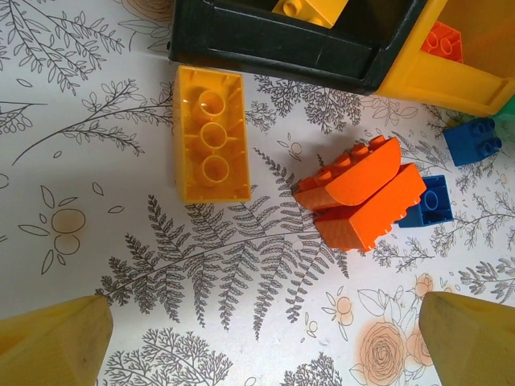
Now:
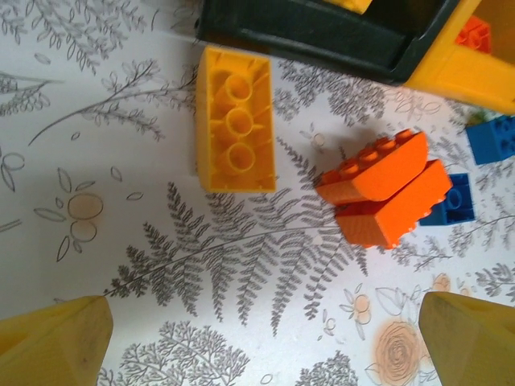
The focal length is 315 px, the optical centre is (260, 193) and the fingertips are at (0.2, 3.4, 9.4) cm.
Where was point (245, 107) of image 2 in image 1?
[219, 121]
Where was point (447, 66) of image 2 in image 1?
[416, 73]
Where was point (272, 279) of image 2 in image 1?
[253, 284]
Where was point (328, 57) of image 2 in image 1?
[298, 71]
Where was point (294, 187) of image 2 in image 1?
[272, 195]
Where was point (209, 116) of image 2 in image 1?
[183, 131]
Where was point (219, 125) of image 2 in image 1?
[194, 139]
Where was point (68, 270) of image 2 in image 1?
[53, 282]
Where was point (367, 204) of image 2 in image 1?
[343, 209]
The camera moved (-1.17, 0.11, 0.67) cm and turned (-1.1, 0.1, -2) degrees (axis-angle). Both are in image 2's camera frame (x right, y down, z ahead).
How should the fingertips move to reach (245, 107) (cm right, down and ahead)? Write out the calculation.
Match in image 1: (219, 121)
Lens distortion: small
Without the rotation = (219, 121) rotated by (1.1, -0.1, 2) degrees = (221, 113)
Disparity in x = 221 − 245 = -24 px
Pixels from centre = 221 − 260 = -39 px
Depth = (focal length × move right − pixels from centre × move ahead) ÷ disparity = (315 × (-1.17) − (-39) × 0.67) ÷ (-24) = (-368.55 − (-26.13)) ÷ (-24) = -342.42 ÷ (-24) = 14.3 cm
Right of the camera = (x − centre x) × depth ÷ focal length = (245 − 260) × 14.3 ÷ 315 = -0.7 cm
Down from the camera = (y − centre y) × depth ÷ focal length = (107 − 193) × 14.3 ÷ 315 = -3.9 cm
Offset = (right, down, depth) − fingertips = (-0.7, -3.9, 14.3) − (0.2, 3.4, 9.4) = (-0.9, -7.3, 4.9) cm
Would the fingertips close on that exact spot? no
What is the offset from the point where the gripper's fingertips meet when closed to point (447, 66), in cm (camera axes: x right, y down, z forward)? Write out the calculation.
Match in image 1: (416, 73)
Lens distortion: small
Without the rotation = (416, 73) rotated by (1.1, -0.1, 2) degrees = (421, 72)
Disparity in x = 421 − 447 = -26 px
Pixels from centre = 421 − 260 = 161 px
Depth = (focal length × move right − pixels from centre × move ahead) ÷ disparity = (315 × (-1.17) − 161 × 0.67) ÷ (-26) = (-368.55 − 107.87) ÷ (-26) = -476.42 ÷ (-26) = 18.3 cm
Right of the camera ≈ 11.1 cm
Down from the camera ≈ -7.5 cm
Offset = (right, down, depth) − fingertips = (11.1, -7.5, 18.3) − (0.2, 3.4, 9.4) = (10.9, -10.9, 8.9) cm
Would the fingertips close on that exact spot? no
